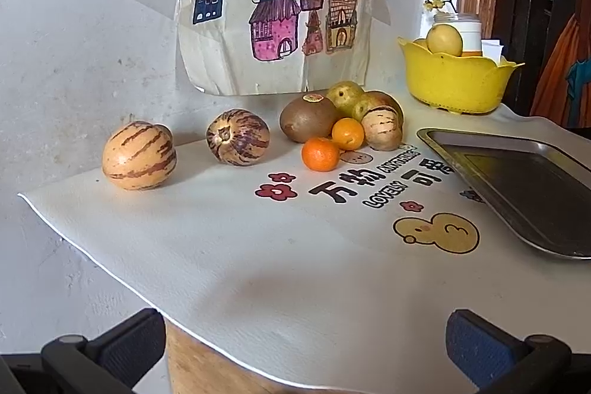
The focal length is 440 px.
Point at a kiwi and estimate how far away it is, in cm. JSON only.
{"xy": [309, 117], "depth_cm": 43.2}
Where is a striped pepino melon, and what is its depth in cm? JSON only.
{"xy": [138, 160], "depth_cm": 29.0}
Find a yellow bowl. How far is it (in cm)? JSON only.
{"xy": [461, 85], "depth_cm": 63.2}
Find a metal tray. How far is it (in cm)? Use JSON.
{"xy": [563, 208], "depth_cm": 36.5}
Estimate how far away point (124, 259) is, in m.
0.236
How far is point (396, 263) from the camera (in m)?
0.260
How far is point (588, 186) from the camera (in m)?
0.425
